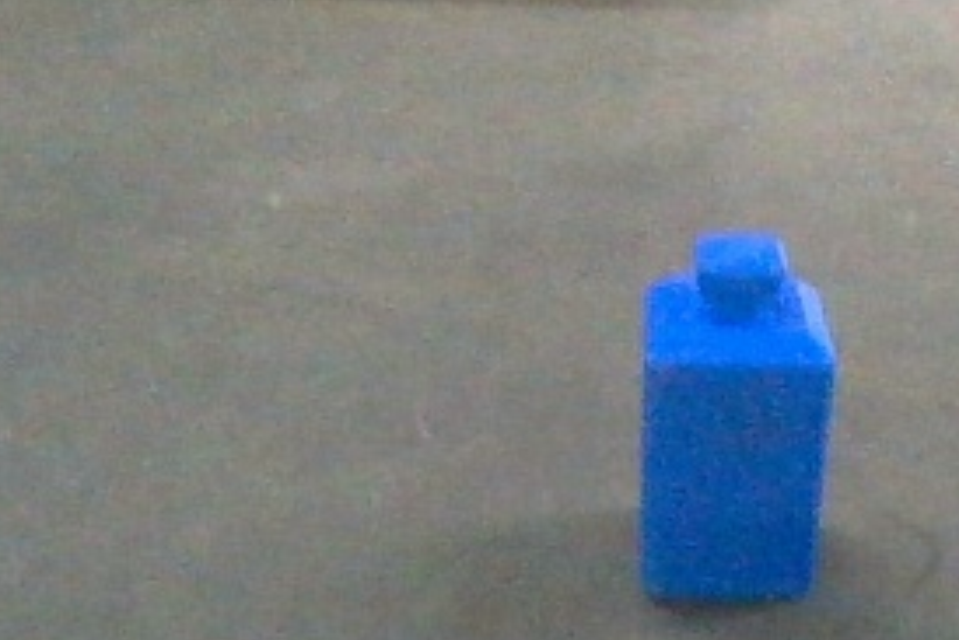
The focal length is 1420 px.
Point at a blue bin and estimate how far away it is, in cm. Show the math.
Location: (736, 358)
Edge pixels: (733, 598), (743, 234)
Apparent size = sqrt((743 - 733)^2 + (598 - 234)^2) = 364 px
Actual size: about 9.5 cm
Distance from the camera = focal length * actual size / apparent size = 1420 * 9.5 / 364 = 37.1 cm
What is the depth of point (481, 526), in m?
0.406
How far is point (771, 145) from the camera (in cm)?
74.2
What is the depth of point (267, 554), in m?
0.392
